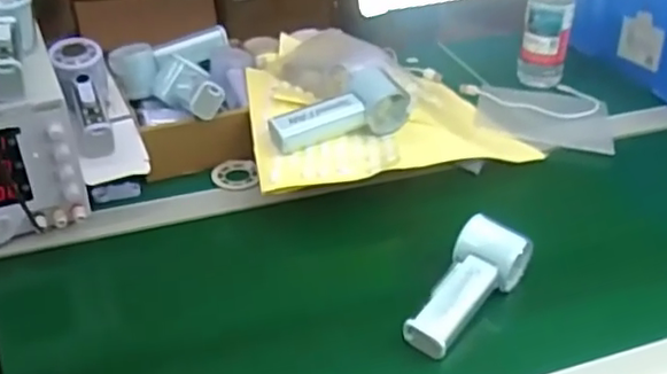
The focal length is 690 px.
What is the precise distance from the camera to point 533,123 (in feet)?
3.035

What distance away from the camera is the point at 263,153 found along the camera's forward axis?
747mm

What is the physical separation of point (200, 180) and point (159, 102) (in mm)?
128

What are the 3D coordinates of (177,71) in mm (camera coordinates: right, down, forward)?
(-192, -142, 846)

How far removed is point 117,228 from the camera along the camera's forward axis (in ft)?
2.426

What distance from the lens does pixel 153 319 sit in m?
0.828

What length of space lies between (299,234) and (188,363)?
0.211 metres

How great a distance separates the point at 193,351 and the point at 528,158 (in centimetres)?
47.5

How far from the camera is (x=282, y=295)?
0.904 meters

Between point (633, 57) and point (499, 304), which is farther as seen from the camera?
point (633, 57)

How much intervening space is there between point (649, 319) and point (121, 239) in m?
0.980

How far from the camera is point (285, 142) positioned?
71.9 centimetres

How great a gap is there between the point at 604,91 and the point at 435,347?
25.49 inches

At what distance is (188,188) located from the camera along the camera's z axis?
810 mm

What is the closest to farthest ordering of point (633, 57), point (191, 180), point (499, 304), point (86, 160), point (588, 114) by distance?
point (499, 304) < point (86, 160) < point (191, 180) < point (588, 114) < point (633, 57)

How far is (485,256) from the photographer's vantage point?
0.643 metres

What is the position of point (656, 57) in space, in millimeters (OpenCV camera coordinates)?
(468, -187, 998)

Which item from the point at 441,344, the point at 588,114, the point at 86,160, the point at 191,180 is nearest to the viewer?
the point at 441,344

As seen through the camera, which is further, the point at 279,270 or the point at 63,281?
the point at 279,270

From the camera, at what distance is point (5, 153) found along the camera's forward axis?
0.650m

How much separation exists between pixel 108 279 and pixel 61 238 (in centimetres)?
9.3

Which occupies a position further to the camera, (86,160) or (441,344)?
(86,160)

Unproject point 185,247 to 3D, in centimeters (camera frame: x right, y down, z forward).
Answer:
(-18.0, 7.3, 83.5)
